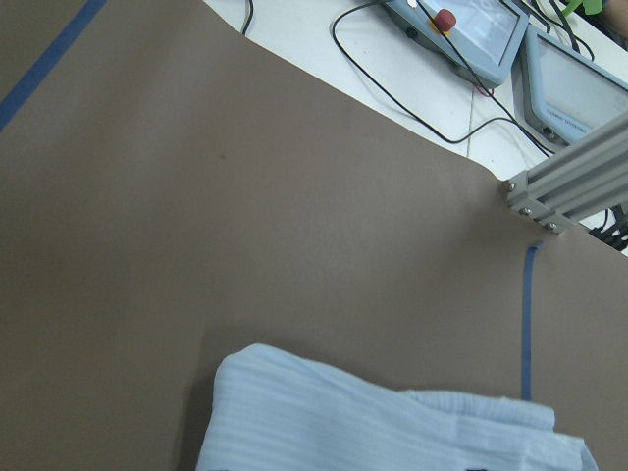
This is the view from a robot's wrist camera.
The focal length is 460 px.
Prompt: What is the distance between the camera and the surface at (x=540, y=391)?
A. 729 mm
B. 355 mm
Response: B.

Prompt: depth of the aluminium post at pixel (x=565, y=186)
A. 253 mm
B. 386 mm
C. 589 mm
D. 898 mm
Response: B.

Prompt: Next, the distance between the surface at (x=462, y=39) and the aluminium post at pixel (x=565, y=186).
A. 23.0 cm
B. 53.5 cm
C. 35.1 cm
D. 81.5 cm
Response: C.

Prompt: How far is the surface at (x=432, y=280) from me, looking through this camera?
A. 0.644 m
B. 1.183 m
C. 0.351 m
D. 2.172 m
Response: C.

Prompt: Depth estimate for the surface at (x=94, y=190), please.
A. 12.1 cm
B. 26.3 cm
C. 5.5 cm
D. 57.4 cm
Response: B.

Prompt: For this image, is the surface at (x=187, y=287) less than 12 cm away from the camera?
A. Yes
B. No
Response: B.

